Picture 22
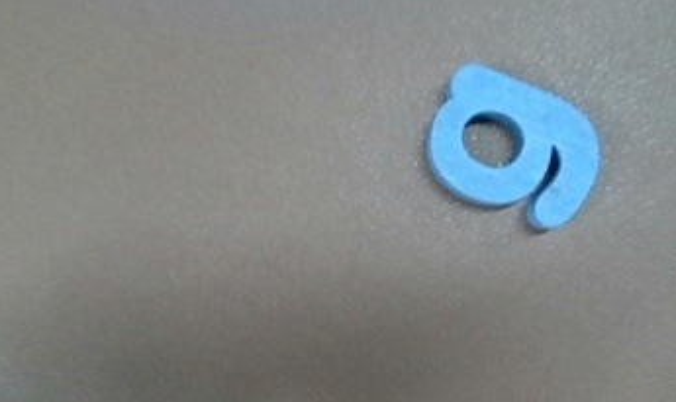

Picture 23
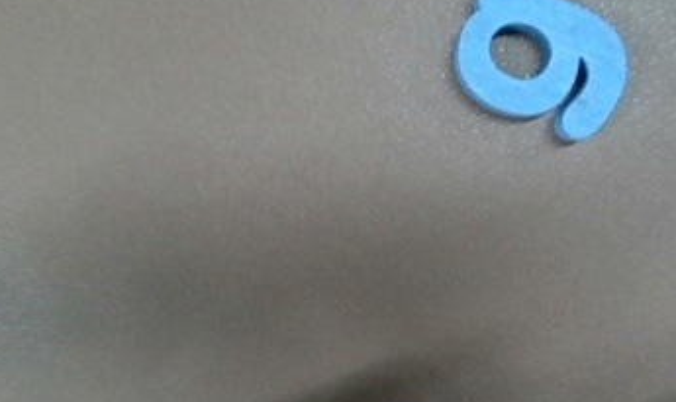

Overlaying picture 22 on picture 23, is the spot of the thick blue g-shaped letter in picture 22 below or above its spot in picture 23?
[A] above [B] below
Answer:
[B] below
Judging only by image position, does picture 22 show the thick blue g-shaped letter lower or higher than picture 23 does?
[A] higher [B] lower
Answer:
[B] lower
